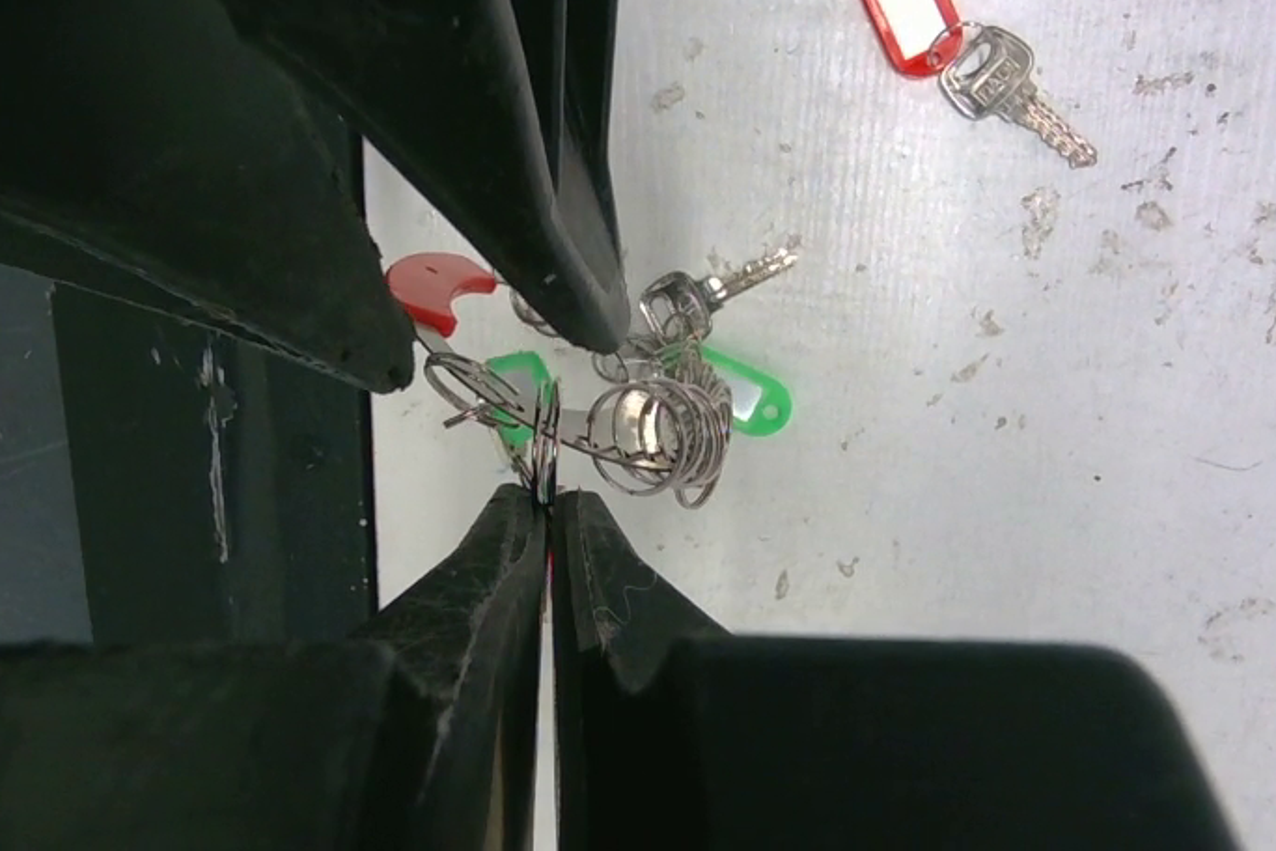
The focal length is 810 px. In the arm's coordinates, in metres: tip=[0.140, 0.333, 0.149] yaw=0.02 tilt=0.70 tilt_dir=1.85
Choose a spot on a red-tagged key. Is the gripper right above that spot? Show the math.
Red-tagged key: pixel (913, 38)
Going straight down, the gripper lands at: (635, 374)
Gap right in the picture ≈ 0.084 m
Gap up in the picture ≈ 0.108 m
Picture right, in the arm's axes = (cos(yaw), sin(yaw)) = (cos(0.02), sin(0.02)) = (1.000, 0.020)
Picture up, in the arm's axes = (-sin(yaw), cos(yaw)) = (-0.020, 1.000)
Move = gap right * picture right + gap up * picture up = 0.084 * (1.000, 0.020) + 0.108 * (-0.020, 1.000) = (0.082, 0.110) m
Target = tip + move = (0.140, 0.333) + (0.082, 0.110) = (0.222, 0.443) m
Length of the move = sqrt(0.082^2 + 0.110^2) = 0.137 m
Lined up (within 0.02 m)? 0.137 >= 0.02, so no
